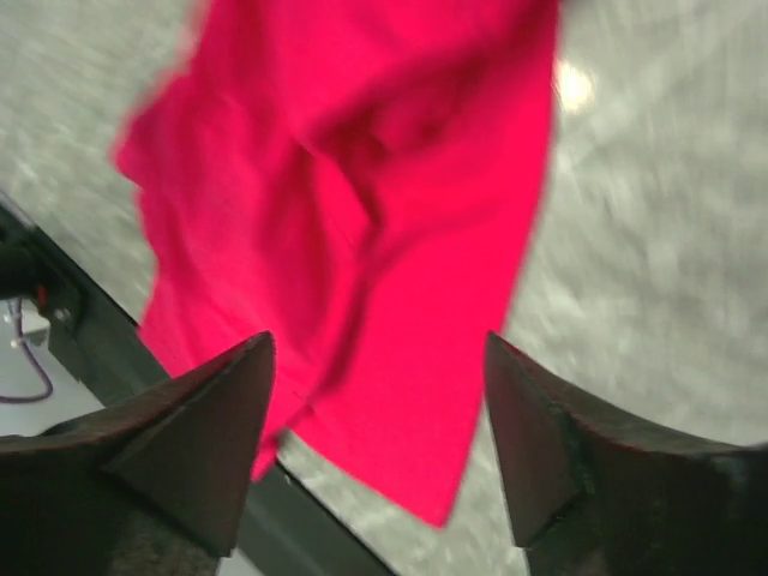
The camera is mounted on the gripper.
(1) Sideways adjustment for the red cloth at pixel <334, 165>, in cm? Leave out the unit. Positive means right.
Solution: -3.3
(2) What's the along-axis gap between the gripper tips and the red cloth at pixel <334, 165>, in cm? Leave out the unit.
Solution: 16.3
